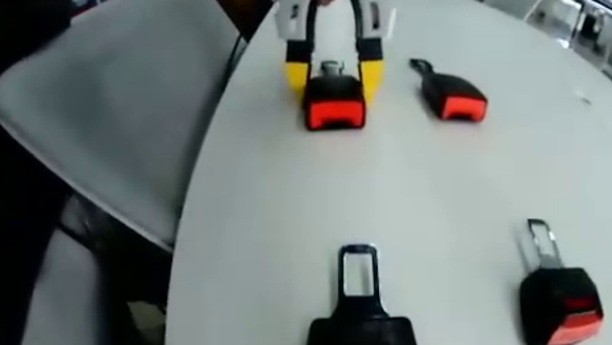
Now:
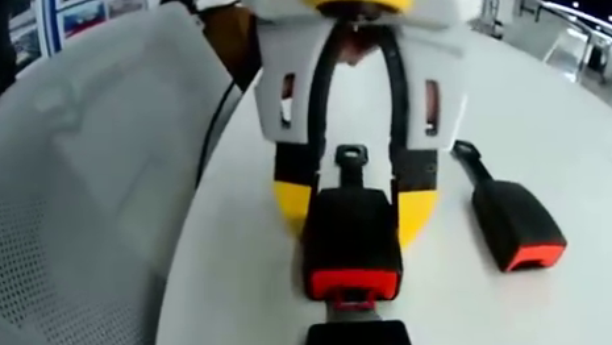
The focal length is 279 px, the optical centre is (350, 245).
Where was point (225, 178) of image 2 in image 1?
[243, 87]
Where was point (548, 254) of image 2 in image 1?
[472, 107]
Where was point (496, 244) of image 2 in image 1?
[434, 103]
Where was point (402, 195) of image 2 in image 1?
[363, 64]
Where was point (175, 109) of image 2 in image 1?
[201, 48]
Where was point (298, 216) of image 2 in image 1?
[299, 86]
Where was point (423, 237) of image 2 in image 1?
[382, 103]
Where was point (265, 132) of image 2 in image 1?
[280, 35]
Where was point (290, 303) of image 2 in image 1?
[293, 134]
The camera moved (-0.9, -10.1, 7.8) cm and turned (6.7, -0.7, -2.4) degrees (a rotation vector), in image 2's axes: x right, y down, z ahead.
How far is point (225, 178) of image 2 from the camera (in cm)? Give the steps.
Match in image 1: (243, 87)
Lens distortion: too large to triangulate
Depth ≈ 21.8 cm
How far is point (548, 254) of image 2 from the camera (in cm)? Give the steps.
Match in image 1: (472, 107)
Lens distortion: too large to triangulate
Depth ≈ 15.0 cm
